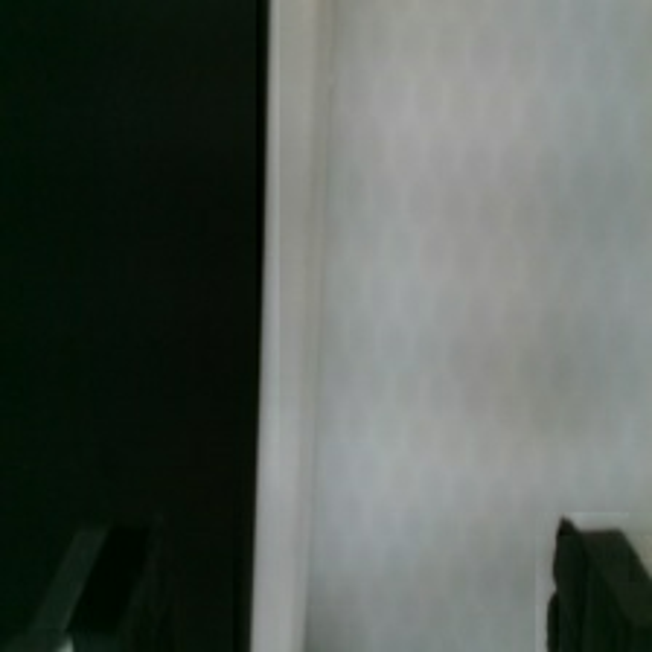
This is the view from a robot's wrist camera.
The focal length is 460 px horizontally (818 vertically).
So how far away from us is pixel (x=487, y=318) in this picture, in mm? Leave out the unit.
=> 99
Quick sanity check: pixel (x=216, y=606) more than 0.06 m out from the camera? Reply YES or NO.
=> YES
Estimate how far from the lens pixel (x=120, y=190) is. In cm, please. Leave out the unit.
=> 10.3
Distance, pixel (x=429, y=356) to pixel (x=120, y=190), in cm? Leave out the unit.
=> 7.2
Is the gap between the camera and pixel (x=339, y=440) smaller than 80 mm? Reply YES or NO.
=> NO
